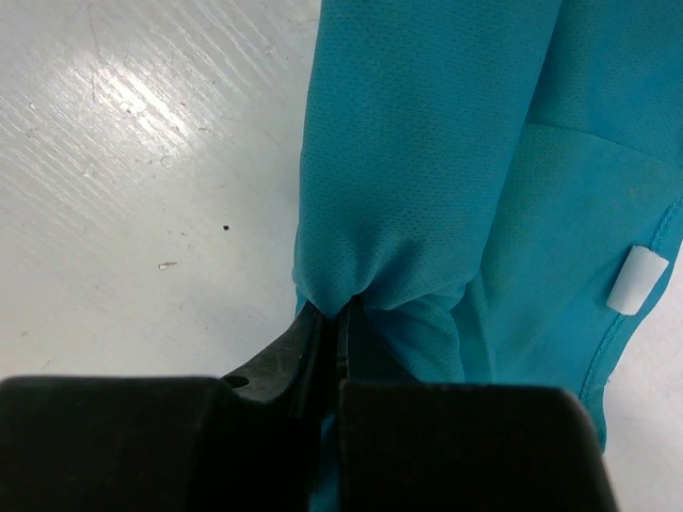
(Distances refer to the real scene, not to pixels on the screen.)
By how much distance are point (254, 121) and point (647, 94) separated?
130 millimetres

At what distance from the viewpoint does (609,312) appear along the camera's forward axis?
17.7cm

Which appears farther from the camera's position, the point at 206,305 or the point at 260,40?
the point at 206,305

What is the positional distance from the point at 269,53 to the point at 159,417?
0.395ft

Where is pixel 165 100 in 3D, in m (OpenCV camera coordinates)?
(-0.057, -0.048, 0.130)

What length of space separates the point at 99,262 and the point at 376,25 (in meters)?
0.121

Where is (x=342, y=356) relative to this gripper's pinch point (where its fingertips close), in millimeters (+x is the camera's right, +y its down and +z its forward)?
(4, 4, -59)

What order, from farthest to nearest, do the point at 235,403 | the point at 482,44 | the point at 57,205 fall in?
1. the point at 57,205
2. the point at 482,44
3. the point at 235,403

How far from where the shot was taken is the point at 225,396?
0.036 meters

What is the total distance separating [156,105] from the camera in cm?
13.0

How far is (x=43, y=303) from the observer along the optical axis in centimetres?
15.1

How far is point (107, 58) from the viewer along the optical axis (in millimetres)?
124

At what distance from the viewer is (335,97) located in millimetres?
111

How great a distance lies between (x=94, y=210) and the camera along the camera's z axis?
0.461 ft

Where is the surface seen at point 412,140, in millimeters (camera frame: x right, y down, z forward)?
(17, -32, 117)

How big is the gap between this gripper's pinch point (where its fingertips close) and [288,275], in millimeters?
22

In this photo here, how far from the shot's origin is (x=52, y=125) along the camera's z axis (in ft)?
0.423

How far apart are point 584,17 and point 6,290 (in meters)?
0.213

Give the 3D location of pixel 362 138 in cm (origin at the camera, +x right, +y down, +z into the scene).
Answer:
(0.3, -3.2, 11.5)

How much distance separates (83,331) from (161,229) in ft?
0.172

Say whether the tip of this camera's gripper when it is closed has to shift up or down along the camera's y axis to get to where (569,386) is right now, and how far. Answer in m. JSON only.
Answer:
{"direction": "down", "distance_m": 0.043}

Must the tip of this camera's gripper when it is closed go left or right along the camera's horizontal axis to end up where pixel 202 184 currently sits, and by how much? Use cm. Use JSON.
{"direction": "left", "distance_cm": 4.4}

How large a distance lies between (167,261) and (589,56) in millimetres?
157

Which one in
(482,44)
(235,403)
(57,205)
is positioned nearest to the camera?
(235,403)

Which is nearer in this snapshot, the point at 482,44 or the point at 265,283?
the point at 482,44

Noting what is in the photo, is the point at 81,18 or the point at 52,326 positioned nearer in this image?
the point at 81,18

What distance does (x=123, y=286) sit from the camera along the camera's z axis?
0.152m
